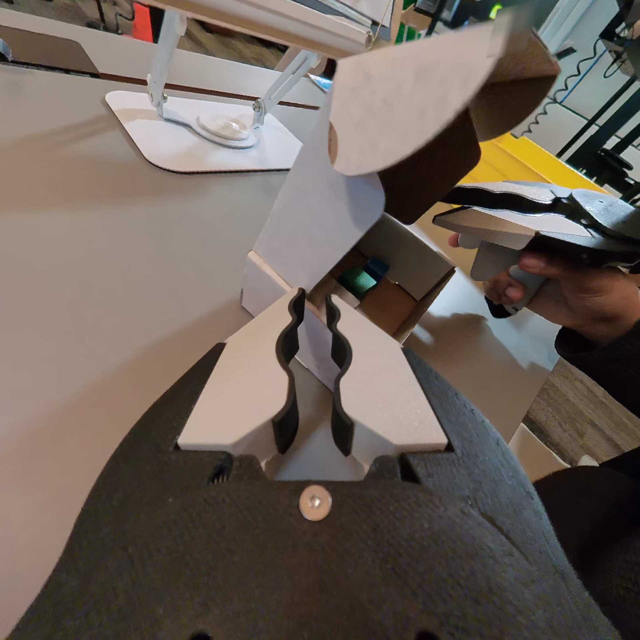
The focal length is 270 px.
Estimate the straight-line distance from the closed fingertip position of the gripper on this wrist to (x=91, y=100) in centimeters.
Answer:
37.5

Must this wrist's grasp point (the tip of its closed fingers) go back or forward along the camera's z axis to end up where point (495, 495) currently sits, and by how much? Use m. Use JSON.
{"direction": "back", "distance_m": 0.098}

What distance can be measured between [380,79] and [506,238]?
0.155 m

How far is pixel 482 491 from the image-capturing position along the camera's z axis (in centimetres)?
5.6

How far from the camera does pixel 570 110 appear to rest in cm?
476.9

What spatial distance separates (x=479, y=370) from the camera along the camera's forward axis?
252 mm

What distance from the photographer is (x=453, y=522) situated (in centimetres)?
4.8

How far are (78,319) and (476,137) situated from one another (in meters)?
0.260

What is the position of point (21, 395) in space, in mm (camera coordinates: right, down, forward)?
(-149, 38, 134)

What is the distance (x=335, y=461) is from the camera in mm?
164

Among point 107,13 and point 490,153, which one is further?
point 107,13

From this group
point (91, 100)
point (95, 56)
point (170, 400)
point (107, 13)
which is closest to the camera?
point (170, 400)

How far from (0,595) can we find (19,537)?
0.056 ft

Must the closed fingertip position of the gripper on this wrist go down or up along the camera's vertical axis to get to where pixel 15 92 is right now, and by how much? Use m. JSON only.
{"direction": "up", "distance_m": 0.211}

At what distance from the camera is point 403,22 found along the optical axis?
192.6 cm

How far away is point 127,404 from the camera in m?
0.146

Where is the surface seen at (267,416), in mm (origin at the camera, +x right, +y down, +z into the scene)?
(-14, 25, 70)

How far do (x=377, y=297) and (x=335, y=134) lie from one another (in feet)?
0.559

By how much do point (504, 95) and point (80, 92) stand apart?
0.425 metres

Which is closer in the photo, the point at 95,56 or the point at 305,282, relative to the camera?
the point at 305,282

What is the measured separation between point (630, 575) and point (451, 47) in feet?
1.049

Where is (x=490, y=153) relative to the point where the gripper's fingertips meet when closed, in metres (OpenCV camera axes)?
(0.250, -0.229, 0.240)

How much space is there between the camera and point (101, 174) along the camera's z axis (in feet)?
0.788

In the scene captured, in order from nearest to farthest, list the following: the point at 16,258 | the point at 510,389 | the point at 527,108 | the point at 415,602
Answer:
the point at 415,602, the point at 527,108, the point at 16,258, the point at 510,389

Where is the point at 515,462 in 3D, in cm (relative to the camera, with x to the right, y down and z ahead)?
(4.4, 3.2, 6.1)

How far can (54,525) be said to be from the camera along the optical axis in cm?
11.3

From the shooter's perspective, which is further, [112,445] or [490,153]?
[490,153]
